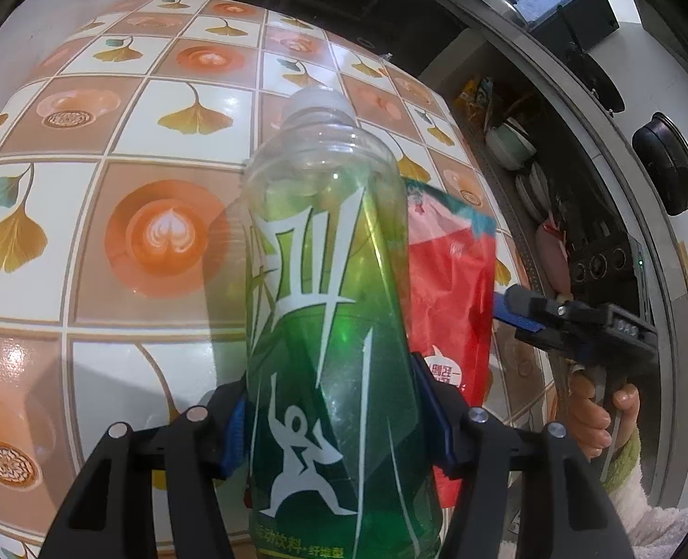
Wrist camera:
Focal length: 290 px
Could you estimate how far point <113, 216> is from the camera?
0.103 metres

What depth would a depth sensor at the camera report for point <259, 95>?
0.189 metres

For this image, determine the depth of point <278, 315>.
0.076 metres

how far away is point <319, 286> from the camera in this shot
0.075 metres

